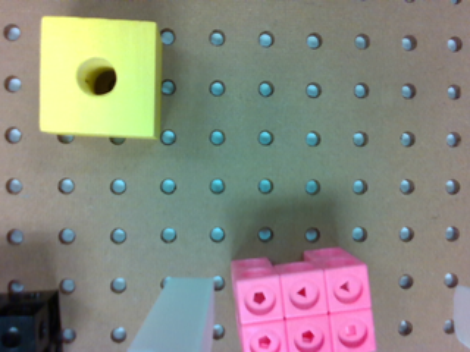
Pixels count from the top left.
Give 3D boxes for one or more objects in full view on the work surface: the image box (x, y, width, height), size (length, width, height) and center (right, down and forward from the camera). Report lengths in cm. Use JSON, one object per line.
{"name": "pink building block", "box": [304, 248, 68, 64], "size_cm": [2.2, 2.0, 4.0], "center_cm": [4.8, 4.8, 22.1]}
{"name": "pink building block", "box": [232, 258, 51, 66], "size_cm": [2.1, 2.1, 4.0], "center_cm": [0.9, 5.3, 21.8]}
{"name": "yellow block with hole", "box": [40, 16, 122, 122], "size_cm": [5.1, 5.1, 3.1], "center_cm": [-6.0, -4.4, 21.4]}

